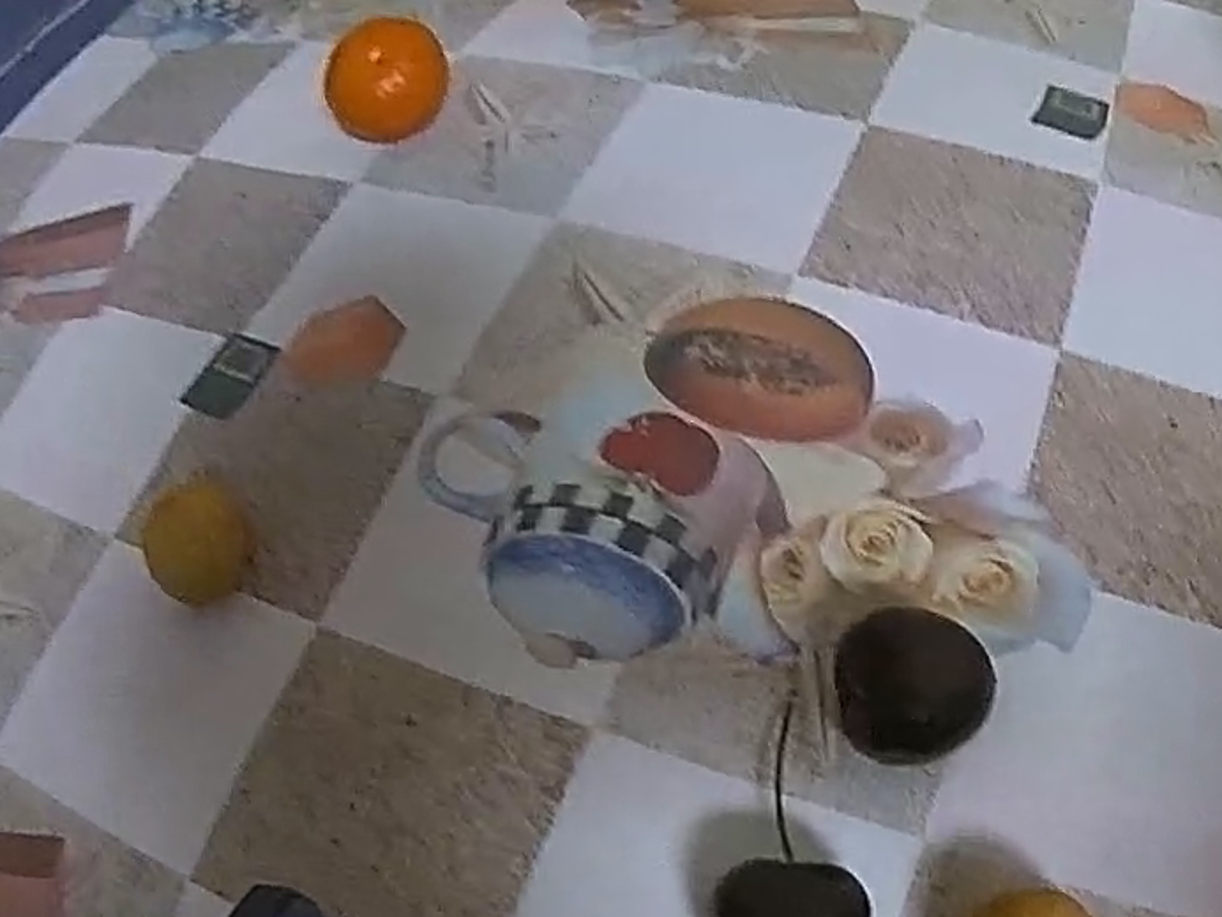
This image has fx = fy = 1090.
**Question:** To push the dark plum near x=912, y=684 aside, should the gripper travel along the left or right part of the frame?
(A) left
(B) right
**Answer:** (B) right

**Question:** If every pixel's x were replaced by width minus x, which side would the dark plum near x=912, y=684 land on, left or right?
(A) right
(B) left
**Answer:** (B) left

